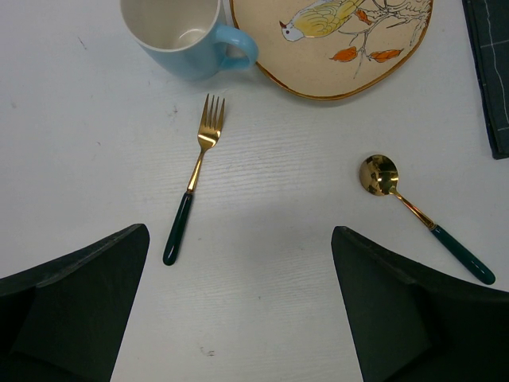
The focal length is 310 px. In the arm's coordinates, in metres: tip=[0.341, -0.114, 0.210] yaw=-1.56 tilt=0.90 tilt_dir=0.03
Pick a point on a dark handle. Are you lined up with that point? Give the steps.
Dark handle: at (462, 254)
Going straight down, the gripper lands at: (251, 215)
Error right in the image ≈ 0.222 m
Error up in the image ≈ -0.040 m
Image right, in the arm's axes = (cos(yaw), sin(yaw)) = (cos(-1.56), sin(-1.56)) = (0.011, -1.000)
Image up, in the arm's axes = (-sin(yaw), cos(yaw)) = (1.000, 0.011)
Move = error right × image right + error up × image up = 0.222 × (0.011, -1.000) + (-0.040) × (1.000, 0.011) = (-0.038, -0.222) m
Target = tip + move = (0.341, -0.114) + (-0.038, -0.222) = (0.303, -0.336) m
Length of the move = √((-0.038)² + (-0.222)²) = 0.225 m
Lined up (within 0.02 m)? 0.225 ≥ 0.02, so no
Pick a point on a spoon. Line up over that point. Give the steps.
Spoon: at (378, 177)
Going straight down, the gripper lands at: (251, 215)
Error right in the image ≈ 0.130 m
Error up in the image ≈ 0.040 m
Image right, in the arm's axes = (cos(yaw), sin(yaw)) = (cos(-1.56), sin(-1.56)) = (0.011, -1.000)
Image up, in the arm's axes = (-sin(yaw), cos(yaw)) = (1.000, 0.011)
Move = error right × image right + error up × image up = 0.130 × (0.011, -1.000) + 0.040 × (1.000, 0.011) = (0.041, -0.130) m
Target = tip + move = (0.341, -0.114) + (0.041, -0.130) = (0.382, -0.244) m
Length of the move = √(0.041² + (-0.130)²) = 0.136 m
Lined up before the move (within 0.02 m)? 0.136 ≥ 0.02, so no
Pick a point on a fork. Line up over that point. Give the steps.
Fork: at (211, 125)
Going straight down, the gripper lands at: (251, 215)
Error right in the image ≈ -0.044 m
Error up in the image ≈ 0.096 m
Image right, in the arm's axes = (cos(yaw), sin(yaw)) = (cos(-1.56), sin(-1.56)) = (0.011, -1.000)
Image up, in the arm's axes = (-sin(yaw), cos(yaw)) = (1.000, 0.011)
Move = error right × image right + error up × image up = -0.044 × (0.011, -1.000) + 0.096 × (1.000, 0.011) = (0.096, 0.045) m
Target = tip + move = (0.341, -0.114) + (0.096, 0.045) = (0.437, -0.069) m
Length of the move = √(0.096² + 0.045²) = 0.106 m
Lined up before the move (within 0.02 m)? 0.106 ≥ 0.02, so no
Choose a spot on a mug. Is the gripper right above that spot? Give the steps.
Mug: at (184, 33)
Going straight down, the gripper lands at: (251, 215)
Error right in the image ≈ -0.074 m
Error up in the image ≈ 0.197 m
Image right, in the arm's axes = (cos(yaw), sin(yaw)) = (cos(-1.56), sin(-1.56)) = (0.011, -1.000)
Image up, in the arm's axes = (-sin(yaw), cos(yaw)) = (1.000, 0.011)
Move = error right × image right + error up × image up = -0.074 × (0.011, -1.000) + 0.197 × (1.000, 0.011) = (0.196, 0.076) m
Target = tip + move = (0.341, -0.114) + (0.196, 0.076) = (0.537, -0.038) m
Length of the move = √(0.196² + 0.076²) = 0.210 m
Lined up (within 0.02 m)? 0.210 ≥ 0.02, so no
